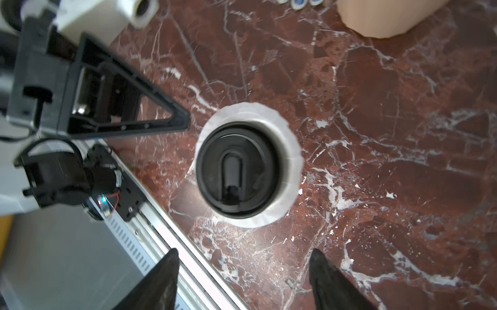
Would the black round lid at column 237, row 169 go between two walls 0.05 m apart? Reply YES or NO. NO
